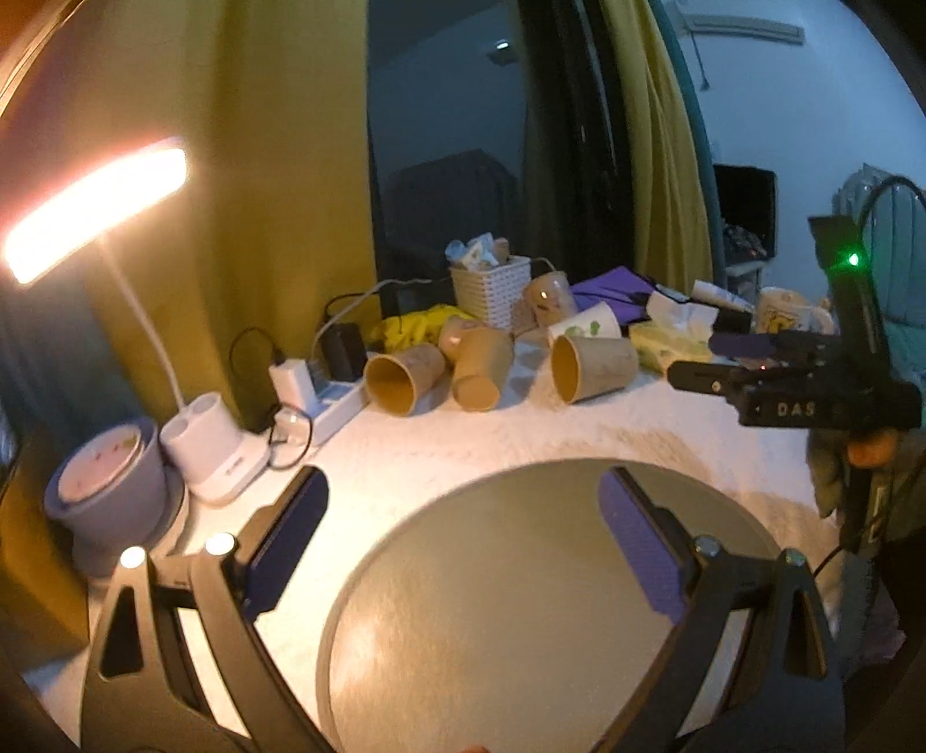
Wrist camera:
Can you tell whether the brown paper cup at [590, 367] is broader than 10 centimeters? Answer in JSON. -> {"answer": false}
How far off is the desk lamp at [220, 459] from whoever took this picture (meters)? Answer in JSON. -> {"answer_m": 0.314}
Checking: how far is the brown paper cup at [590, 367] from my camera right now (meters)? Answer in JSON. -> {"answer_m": 0.337}
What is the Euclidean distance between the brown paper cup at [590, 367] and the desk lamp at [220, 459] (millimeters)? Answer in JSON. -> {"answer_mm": 401}
